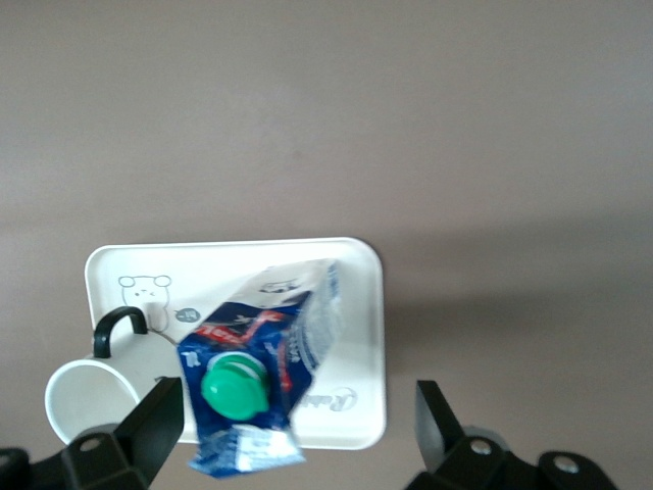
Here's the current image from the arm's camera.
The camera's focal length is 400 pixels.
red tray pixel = Red tray not found
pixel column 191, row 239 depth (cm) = 41
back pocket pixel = No back pocket in view
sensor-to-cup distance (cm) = 40
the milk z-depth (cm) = 18
